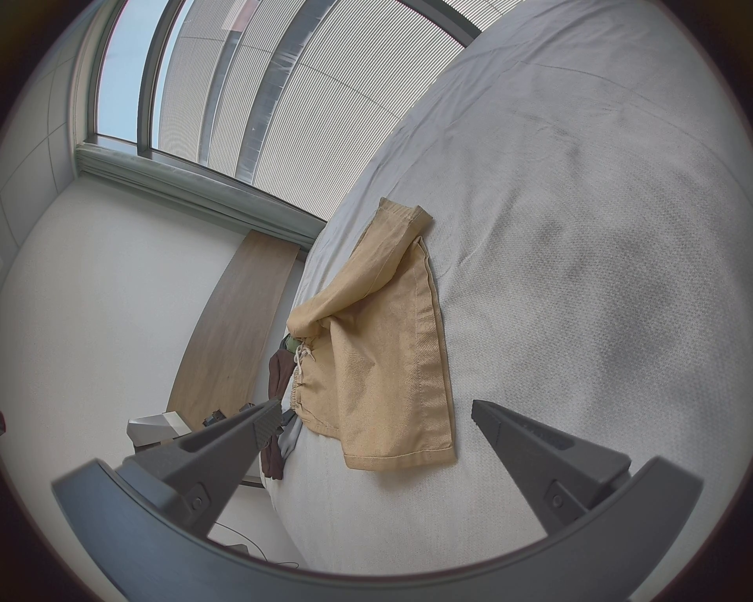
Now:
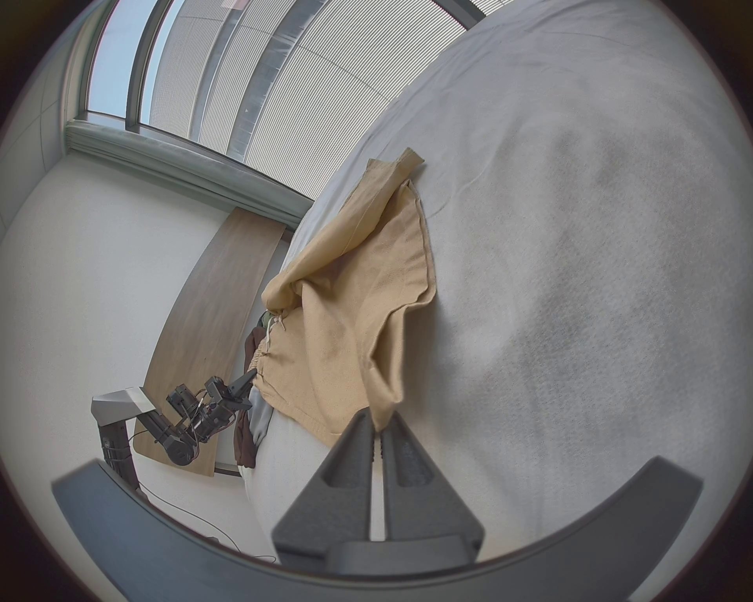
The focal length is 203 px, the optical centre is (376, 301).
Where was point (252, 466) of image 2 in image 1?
[280, 478]
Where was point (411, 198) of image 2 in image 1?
[421, 255]
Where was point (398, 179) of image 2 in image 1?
[410, 236]
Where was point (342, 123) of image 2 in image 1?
[350, 146]
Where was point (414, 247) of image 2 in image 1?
[424, 301]
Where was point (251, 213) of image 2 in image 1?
[266, 235]
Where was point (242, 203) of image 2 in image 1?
[256, 226]
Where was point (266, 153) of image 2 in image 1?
[275, 173]
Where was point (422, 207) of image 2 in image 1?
[430, 266]
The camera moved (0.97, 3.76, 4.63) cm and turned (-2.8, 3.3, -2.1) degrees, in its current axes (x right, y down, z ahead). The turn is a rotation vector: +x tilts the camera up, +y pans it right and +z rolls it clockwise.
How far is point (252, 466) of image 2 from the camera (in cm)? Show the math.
In image 1: (280, 478)
Lens distortion: too large to triangulate
Depth: about 36.7 cm
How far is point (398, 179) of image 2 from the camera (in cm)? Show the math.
In image 1: (410, 236)
Lens distortion: too large to triangulate
Depth: about 19.4 cm
